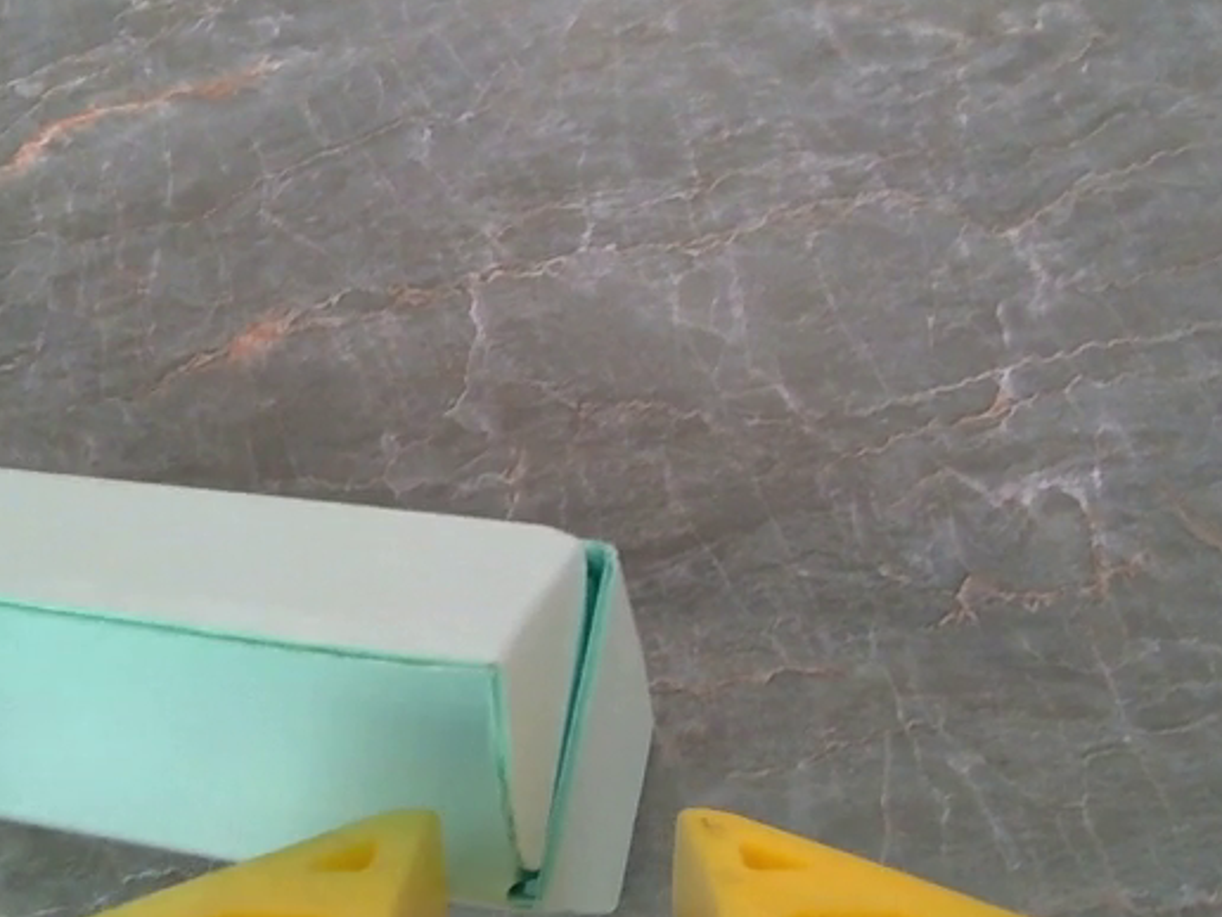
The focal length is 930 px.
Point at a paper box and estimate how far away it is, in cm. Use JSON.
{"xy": [226, 676], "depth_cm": 9.4}
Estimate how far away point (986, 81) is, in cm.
26.8
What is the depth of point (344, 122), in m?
0.284
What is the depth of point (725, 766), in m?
0.200
